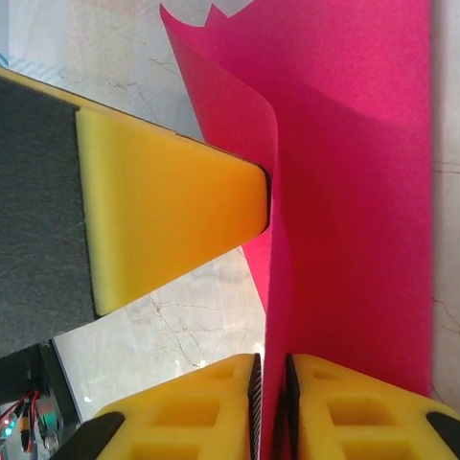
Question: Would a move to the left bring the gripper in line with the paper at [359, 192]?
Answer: no

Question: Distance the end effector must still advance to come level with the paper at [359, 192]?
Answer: around 0.9cm

